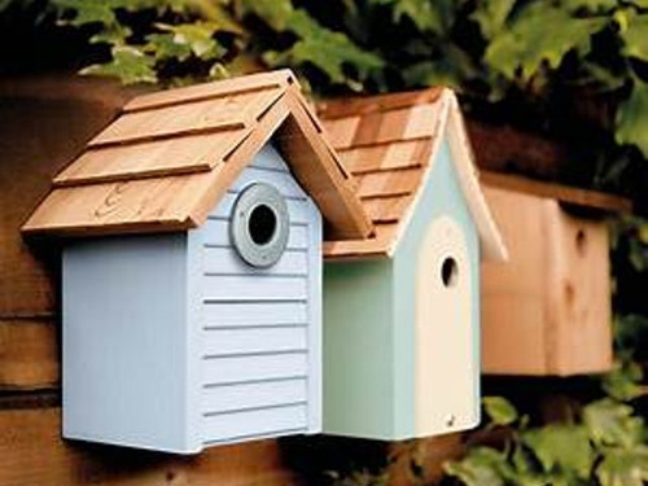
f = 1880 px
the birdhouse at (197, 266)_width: 0.7 feet
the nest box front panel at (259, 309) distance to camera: 4.6 feet
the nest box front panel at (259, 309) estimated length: 0.7 feet
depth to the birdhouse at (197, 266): 4.4 feet
